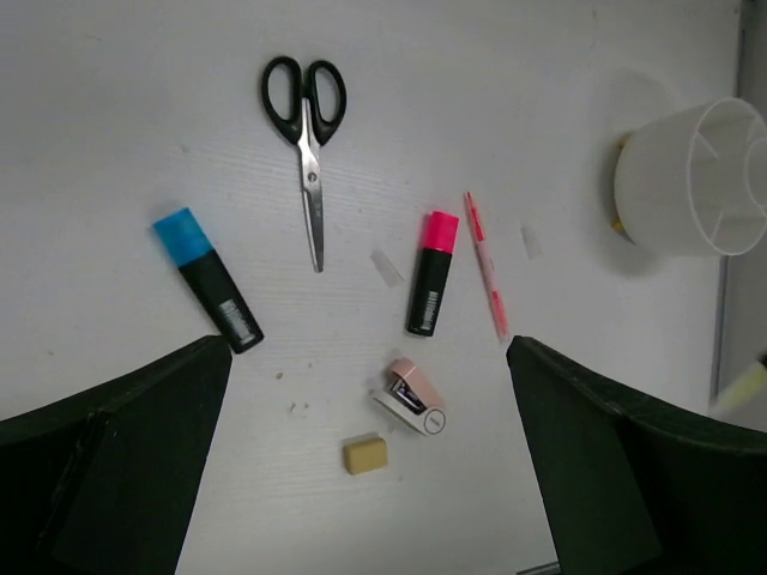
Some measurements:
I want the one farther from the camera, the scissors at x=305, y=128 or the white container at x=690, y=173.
The white container.

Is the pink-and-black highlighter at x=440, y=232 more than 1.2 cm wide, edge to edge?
Yes.

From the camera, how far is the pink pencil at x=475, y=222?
Around 42.2 cm.

